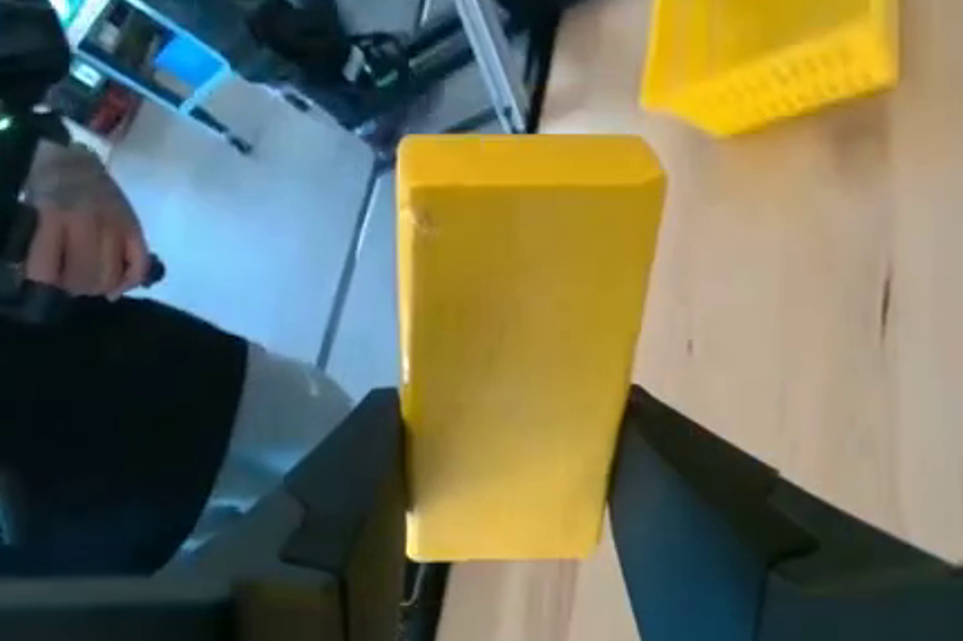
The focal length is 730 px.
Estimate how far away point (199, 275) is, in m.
2.611
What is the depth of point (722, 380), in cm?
32.7
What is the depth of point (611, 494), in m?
0.097
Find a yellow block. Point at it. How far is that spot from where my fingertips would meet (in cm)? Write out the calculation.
Where the fingertips would meet: at (511, 424), depth ~ 10.9 cm
Yellow block: at (528, 345), depth ~ 8.9 cm
Forward = object depth - fingertip depth = 8.9 - 10.9 = -2.0 cm
Right of the fingertips ~ 0.0 cm
Down from the fingertips ~ -1.3 cm
Total distance = sqrt(forward**2 + right**2 + down**2) = sqrt((-2.0)**2 + 0.0**2 + (-1.3)**2) = 2.4 cm
